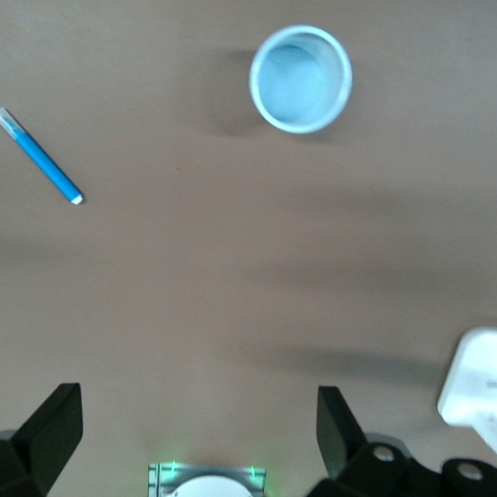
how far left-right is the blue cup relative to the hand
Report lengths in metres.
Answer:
right: 0.092
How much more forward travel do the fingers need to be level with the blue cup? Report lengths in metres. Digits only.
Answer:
0.308
